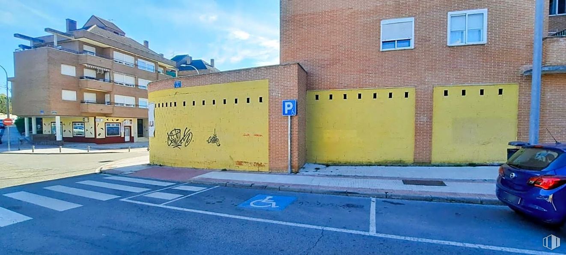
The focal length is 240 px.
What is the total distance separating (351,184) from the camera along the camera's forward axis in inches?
295

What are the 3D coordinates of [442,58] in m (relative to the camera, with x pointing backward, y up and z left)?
(-9.70, 2.75, -6.38)

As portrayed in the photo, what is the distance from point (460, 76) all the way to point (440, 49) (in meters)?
1.30

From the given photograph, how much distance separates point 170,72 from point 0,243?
41.2 meters

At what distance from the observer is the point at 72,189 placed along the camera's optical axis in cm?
763

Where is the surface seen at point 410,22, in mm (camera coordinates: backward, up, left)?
(-10000, 4336, -5261)

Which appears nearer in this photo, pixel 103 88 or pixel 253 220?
pixel 253 220

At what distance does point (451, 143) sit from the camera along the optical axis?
31.8ft

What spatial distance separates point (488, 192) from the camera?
6.34 m

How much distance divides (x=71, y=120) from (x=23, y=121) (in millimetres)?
14866

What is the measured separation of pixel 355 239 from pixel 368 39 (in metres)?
8.78

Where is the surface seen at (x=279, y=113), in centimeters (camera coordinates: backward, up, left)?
(-958, 56, 14)

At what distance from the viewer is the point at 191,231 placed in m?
4.42

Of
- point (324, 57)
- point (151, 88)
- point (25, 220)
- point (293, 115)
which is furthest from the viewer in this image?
point (151, 88)

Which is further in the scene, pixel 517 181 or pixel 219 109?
pixel 219 109

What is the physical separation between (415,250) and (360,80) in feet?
25.9

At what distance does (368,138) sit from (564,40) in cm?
749

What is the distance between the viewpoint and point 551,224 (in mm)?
4125

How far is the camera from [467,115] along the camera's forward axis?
9.55 meters

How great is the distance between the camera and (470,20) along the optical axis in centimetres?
958

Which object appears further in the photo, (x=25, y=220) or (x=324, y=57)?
(x=324, y=57)

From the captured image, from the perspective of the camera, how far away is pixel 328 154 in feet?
35.3

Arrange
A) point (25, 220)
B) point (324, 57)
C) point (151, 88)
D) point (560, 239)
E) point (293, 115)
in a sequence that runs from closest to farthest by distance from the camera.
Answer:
point (560, 239) → point (25, 220) → point (293, 115) → point (324, 57) → point (151, 88)
